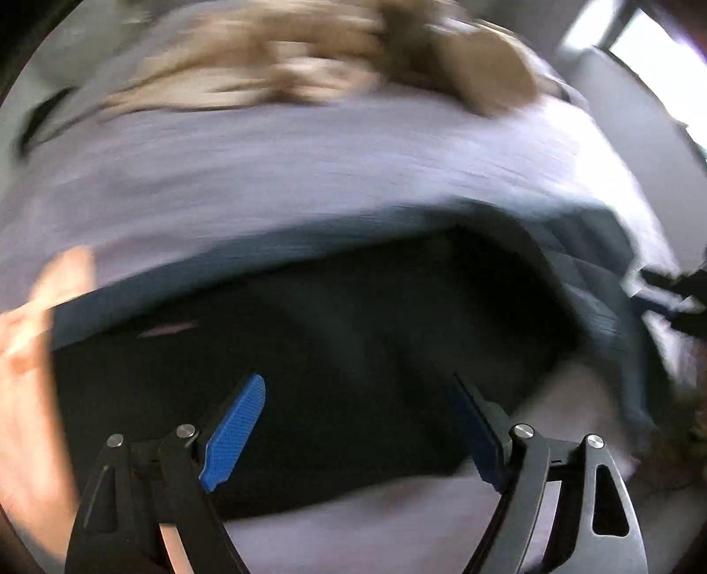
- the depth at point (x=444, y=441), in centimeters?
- 16.9 cm
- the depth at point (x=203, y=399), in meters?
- 0.147 m
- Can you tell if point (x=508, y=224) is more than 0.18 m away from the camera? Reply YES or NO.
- YES
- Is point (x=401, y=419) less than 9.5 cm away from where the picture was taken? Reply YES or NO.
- NO
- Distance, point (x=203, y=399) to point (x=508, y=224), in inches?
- 12.4 in
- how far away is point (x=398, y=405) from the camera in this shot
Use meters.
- 0.174 m
